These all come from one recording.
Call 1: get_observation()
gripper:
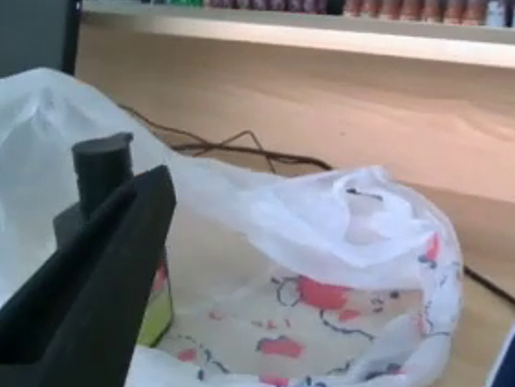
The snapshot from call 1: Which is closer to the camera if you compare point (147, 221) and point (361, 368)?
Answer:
point (147, 221)
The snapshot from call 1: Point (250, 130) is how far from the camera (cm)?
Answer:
~79.4 cm
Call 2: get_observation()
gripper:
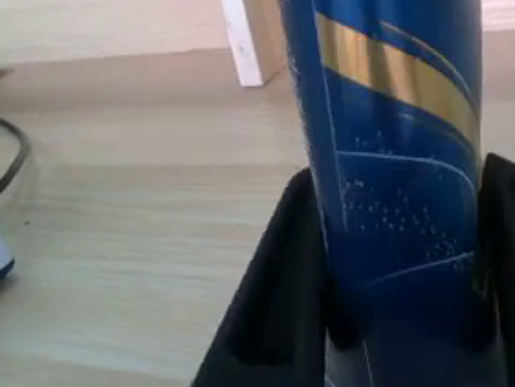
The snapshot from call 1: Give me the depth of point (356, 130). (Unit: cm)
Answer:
~70.2 cm
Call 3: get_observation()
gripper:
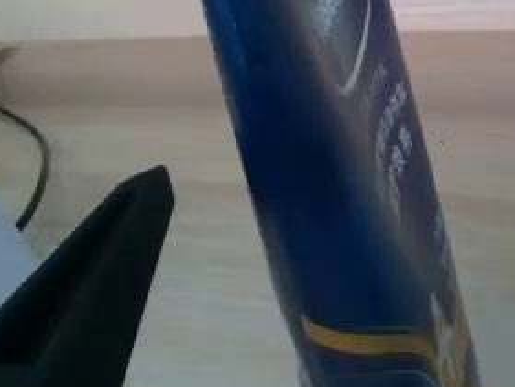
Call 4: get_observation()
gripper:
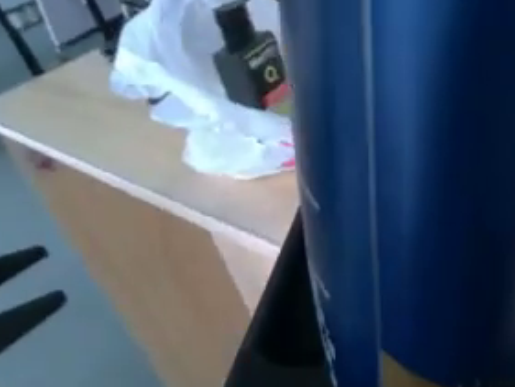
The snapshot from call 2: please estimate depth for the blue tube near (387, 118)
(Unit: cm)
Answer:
~8.7 cm
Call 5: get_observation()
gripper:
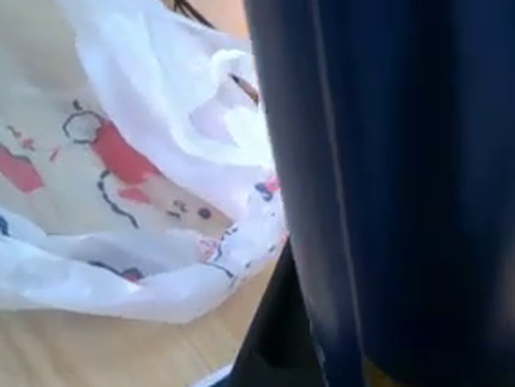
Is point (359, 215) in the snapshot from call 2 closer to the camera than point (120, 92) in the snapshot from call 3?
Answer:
yes
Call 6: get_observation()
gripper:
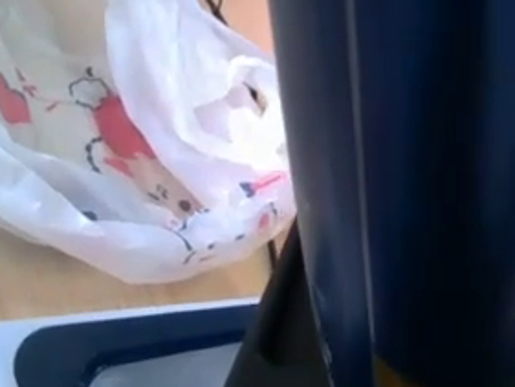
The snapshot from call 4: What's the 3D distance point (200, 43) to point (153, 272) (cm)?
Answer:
~93.0 cm
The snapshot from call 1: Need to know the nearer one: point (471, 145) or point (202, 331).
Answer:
point (202, 331)
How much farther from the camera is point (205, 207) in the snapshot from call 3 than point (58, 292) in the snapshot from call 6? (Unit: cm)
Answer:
13.8 cm
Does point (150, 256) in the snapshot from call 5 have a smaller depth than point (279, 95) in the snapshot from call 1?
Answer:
yes
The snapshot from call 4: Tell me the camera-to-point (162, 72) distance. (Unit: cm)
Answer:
~54.5 cm
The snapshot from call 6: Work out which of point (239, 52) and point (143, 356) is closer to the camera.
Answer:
point (143, 356)
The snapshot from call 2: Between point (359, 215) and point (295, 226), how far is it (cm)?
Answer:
~1.5 cm
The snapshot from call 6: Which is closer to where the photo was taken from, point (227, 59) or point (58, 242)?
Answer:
point (58, 242)
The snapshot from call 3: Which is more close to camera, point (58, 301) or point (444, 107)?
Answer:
point (58, 301)
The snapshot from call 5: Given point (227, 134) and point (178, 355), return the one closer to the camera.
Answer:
point (178, 355)
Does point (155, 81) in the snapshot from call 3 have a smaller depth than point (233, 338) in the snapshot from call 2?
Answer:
no
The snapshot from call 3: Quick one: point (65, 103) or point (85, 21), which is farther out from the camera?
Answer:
point (85, 21)
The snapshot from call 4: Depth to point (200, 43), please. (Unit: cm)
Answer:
~59.2 cm
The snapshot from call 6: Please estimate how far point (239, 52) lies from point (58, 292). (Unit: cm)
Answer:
~18.8 cm
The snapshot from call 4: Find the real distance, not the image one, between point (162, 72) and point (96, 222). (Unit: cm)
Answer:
~82.1 cm
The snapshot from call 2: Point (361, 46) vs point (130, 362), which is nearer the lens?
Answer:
point (361, 46)
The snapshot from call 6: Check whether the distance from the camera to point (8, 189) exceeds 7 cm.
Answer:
yes
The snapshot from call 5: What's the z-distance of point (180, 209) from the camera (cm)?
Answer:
~32.9 cm
